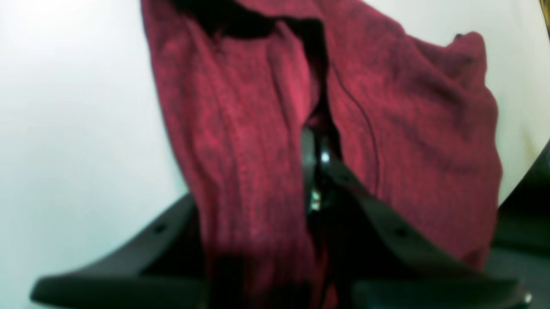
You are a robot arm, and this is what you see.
Question: What depth does the camera see the spot at (26, 25) at (mm)?
Answer: 69 mm

Question: How far away from the viewer does the spot at (29, 32) sit (mm)?
Answer: 70 mm

Question: What is the depth value of the spot at (22, 68) (mm)?
Answer: 69 mm

